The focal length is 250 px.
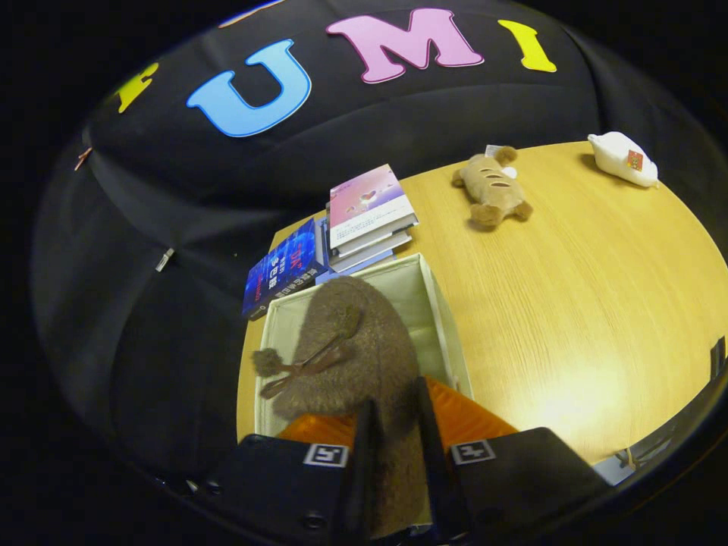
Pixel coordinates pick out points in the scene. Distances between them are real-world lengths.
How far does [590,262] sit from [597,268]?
0.053 feet

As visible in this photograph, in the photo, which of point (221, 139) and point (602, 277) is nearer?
point (602, 277)

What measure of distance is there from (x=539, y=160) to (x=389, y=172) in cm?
41.5

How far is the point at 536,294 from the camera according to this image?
0.297 m

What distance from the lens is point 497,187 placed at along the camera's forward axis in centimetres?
37.7

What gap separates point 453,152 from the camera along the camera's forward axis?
0.614m

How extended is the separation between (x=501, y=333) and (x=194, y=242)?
0.978 metres

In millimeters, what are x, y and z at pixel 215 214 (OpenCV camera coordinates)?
(-536, -239, 754)

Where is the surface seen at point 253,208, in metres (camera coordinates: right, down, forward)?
(-0.375, -0.249, 0.754)

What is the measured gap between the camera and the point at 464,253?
406mm

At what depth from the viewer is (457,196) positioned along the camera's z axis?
1.665 feet

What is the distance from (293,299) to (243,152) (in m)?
0.597

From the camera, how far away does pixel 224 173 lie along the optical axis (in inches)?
24.50

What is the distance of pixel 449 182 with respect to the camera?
1.823ft

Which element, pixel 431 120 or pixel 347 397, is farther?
pixel 431 120

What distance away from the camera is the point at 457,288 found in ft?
1.216

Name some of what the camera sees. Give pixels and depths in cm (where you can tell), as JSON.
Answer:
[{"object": "wooden table", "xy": [585, 303], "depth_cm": 24.4}, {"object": "open storage box", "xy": [445, 318]}, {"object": "plush toy", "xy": [493, 189], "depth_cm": 38.0}, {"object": "fuzzy brown shoe", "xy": [358, 349]}]

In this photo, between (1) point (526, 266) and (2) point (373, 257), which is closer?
(1) point (526, 266)
